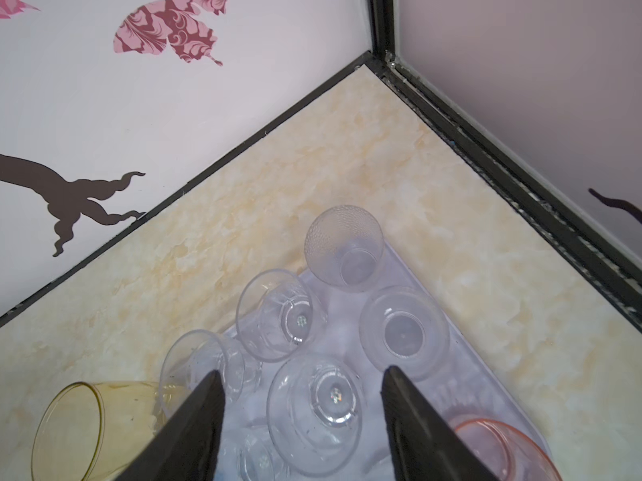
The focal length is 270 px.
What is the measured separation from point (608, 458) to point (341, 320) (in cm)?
23.9

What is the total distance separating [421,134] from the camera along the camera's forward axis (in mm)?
386

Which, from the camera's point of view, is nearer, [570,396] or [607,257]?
[570,396]

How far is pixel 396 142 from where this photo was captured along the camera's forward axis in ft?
1.29

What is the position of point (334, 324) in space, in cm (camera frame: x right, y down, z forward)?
(1.4, 9.5, 33.6)

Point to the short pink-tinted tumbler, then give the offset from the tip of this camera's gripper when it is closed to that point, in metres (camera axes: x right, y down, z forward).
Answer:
(512, 445), offset (0.175, 0.122, 0.161)

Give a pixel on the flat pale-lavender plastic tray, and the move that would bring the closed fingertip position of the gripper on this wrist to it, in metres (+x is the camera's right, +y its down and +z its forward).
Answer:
(340, 337), offset (0.030, 0.061, 0.233)

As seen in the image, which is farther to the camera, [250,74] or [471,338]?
[250,74]

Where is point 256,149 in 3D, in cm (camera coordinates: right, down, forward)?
(-11.7, -15.4, 47.1)

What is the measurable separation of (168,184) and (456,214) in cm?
50.2

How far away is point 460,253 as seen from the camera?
1.060 feet

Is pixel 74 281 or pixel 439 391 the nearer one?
pixel 439 391

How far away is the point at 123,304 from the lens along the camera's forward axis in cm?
44.5

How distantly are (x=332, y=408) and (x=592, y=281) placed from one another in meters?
0.29

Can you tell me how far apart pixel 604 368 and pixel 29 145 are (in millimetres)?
730

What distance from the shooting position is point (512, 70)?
318 millimetres

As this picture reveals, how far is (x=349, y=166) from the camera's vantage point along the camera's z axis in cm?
40.4

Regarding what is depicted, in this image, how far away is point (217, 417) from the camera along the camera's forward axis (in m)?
0.09

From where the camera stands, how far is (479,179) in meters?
0.34
